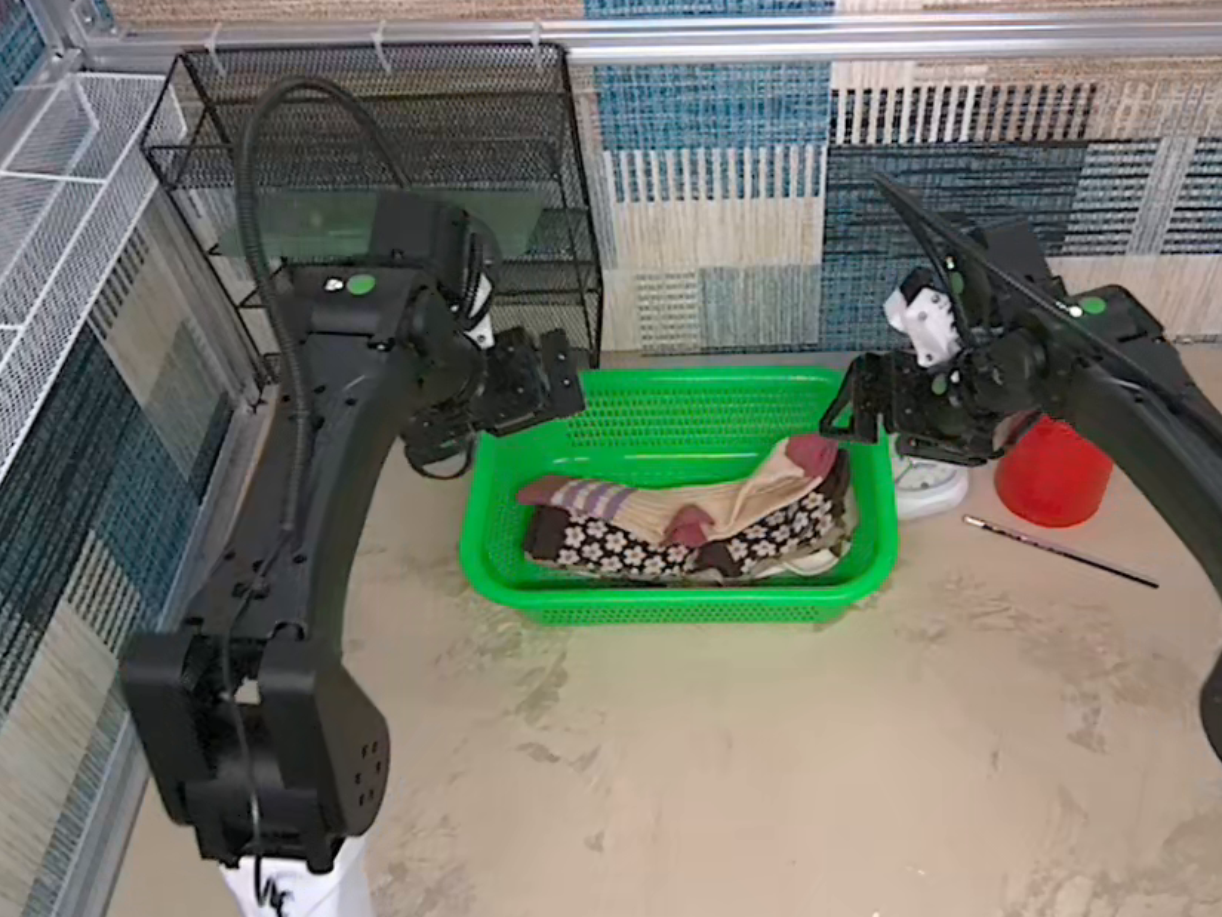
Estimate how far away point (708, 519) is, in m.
1.013
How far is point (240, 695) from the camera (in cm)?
55.8
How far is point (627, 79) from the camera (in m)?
1.010
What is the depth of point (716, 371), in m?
1.249
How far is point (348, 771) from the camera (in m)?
0.539
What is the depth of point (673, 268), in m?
1.185
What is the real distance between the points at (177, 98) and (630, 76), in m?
0.378
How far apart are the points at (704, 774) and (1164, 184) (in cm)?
72.2
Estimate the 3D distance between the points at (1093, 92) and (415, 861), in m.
0.889
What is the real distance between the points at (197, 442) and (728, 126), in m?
0.636
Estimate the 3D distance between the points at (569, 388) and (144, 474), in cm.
52.2
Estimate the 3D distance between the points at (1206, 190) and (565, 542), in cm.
71.7
